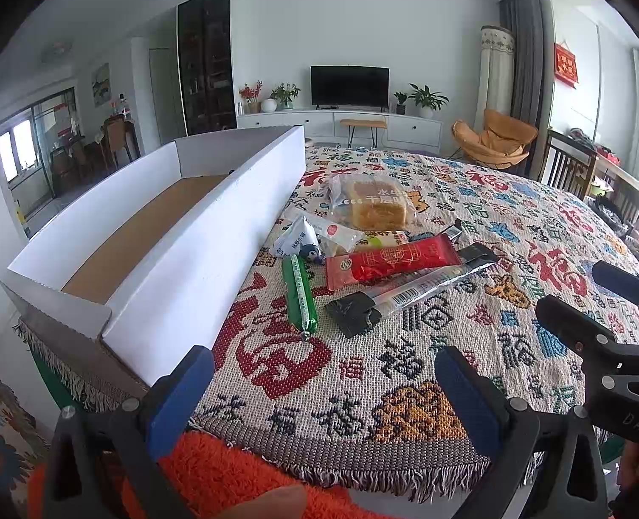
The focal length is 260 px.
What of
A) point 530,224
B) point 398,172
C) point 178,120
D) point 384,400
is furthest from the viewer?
point 178,120

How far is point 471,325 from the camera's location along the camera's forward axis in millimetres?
206

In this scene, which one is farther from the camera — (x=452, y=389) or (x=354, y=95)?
(x=354, y=95)

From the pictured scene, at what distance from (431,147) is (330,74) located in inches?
55.54

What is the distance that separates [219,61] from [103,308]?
3510 millimetres

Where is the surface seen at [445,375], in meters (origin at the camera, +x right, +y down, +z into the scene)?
(0.053, 0.048, 0.092)

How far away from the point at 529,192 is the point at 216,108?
340.9 centimetres

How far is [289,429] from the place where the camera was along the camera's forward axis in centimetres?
14.6

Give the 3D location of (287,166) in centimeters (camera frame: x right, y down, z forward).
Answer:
(-5.0, -14.3, 38.4)

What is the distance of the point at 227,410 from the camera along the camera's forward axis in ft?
0.508

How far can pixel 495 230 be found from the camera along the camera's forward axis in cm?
34.2

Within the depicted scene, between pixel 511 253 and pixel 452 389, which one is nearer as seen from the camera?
pixel 452 389

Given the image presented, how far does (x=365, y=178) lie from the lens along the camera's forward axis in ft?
1.155

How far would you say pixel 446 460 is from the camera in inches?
4.68

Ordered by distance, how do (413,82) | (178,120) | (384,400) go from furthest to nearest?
(178,120) → (413,82) → (384,400)

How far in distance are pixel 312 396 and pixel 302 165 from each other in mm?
420

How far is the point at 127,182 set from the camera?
1.234 ft

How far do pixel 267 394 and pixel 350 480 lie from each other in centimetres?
8.6

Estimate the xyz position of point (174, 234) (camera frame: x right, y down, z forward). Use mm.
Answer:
(-96, -18, 154)

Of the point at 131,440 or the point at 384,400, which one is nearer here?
the point at 131,440

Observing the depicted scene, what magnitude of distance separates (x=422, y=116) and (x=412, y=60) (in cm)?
70.2

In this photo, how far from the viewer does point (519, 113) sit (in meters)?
1.770

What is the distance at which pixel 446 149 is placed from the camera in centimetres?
252.9
